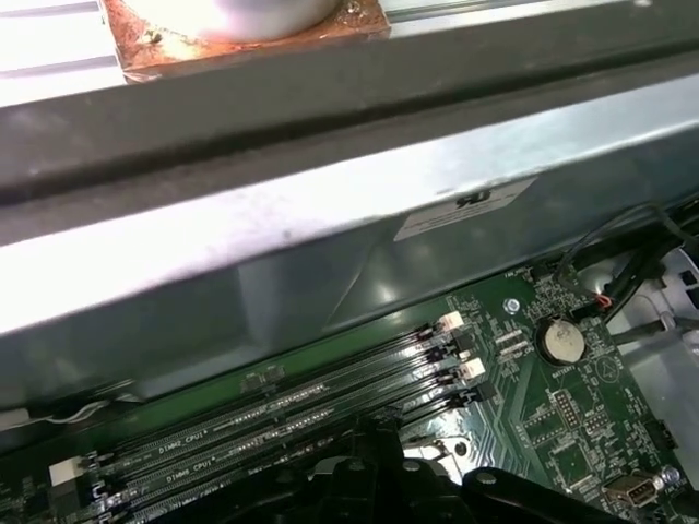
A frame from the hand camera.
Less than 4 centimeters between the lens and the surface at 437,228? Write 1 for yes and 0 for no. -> 0
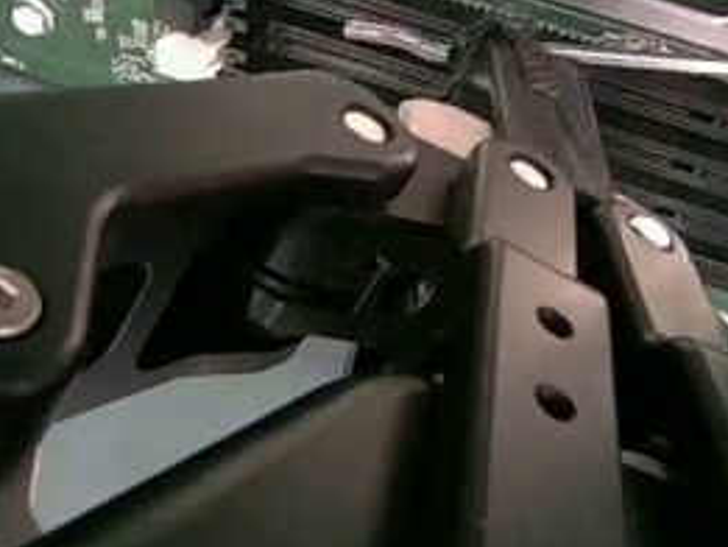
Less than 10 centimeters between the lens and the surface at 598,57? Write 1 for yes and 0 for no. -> 0
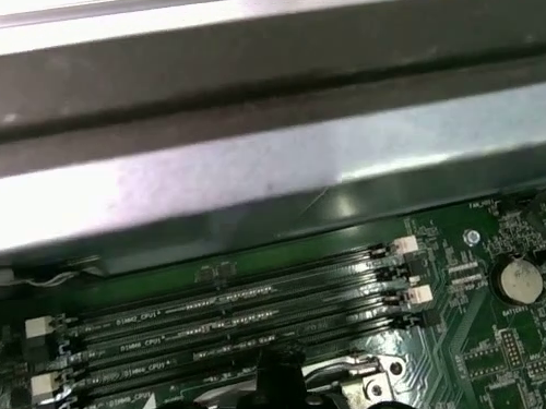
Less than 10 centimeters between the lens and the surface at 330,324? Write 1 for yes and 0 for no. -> 0
